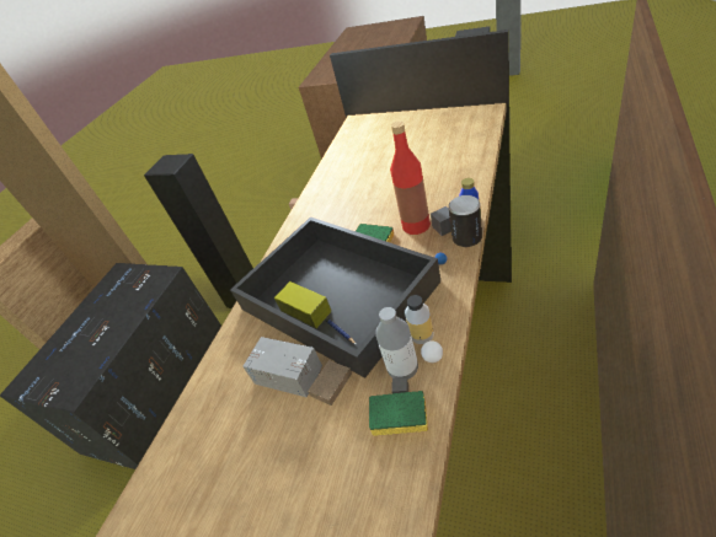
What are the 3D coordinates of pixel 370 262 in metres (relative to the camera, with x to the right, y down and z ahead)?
(0.033, -0.015, 1.205)

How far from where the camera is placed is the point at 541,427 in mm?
1726

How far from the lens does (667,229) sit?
90.1cm

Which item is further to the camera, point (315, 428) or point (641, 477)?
point (641, 477)

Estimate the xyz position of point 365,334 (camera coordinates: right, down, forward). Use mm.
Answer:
(17, 146, 1041)

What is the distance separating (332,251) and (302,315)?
0.250m

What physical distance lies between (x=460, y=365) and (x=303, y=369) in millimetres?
311

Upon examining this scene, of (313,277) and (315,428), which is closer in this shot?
(315,428)

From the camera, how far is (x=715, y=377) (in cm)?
62.9

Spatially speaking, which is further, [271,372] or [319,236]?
[319,236]

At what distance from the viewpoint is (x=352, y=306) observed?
111.0 cm

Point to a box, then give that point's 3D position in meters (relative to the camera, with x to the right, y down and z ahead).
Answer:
[283,366], at (-0.149, 0.197, 0.947)

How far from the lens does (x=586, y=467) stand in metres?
1.598

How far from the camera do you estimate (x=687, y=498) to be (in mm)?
723

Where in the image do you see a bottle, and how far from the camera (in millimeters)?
(396, 345), 864 millimeters

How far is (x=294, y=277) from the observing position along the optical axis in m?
1.230

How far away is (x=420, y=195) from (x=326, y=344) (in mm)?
446

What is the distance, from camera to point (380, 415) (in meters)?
0.866

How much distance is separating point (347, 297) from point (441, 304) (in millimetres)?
223

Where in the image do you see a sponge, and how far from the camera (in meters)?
(397, 413), 0.862 meters
